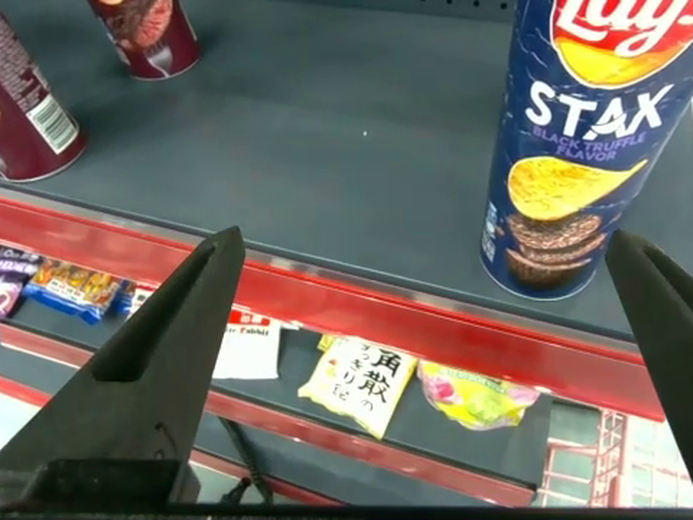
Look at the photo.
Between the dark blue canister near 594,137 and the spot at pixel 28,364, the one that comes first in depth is the dark blue canister near 594,137.
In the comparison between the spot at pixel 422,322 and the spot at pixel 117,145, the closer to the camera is the spot at pixel 422,322.
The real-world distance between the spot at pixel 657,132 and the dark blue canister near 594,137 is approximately 2 cm.
